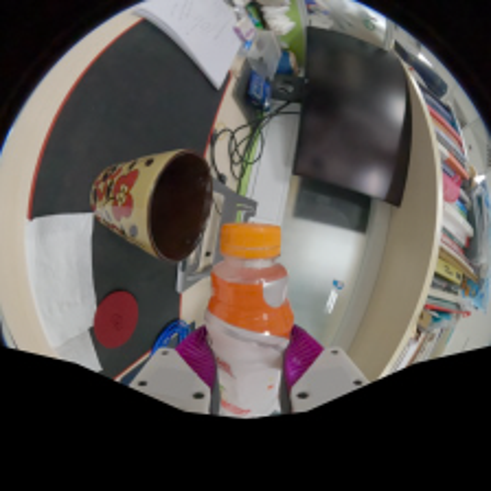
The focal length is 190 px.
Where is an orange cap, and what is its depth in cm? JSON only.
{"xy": [248, 242], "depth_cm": 9.6}
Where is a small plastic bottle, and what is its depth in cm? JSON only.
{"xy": [248, 316], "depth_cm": 9.7}
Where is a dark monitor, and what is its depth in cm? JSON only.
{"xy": [356, 119], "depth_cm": 34.1}
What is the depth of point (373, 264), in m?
0.47
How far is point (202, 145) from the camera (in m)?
0.31
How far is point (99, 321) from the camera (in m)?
0.16
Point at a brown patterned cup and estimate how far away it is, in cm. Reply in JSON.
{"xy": [161, 202], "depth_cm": 17.9}
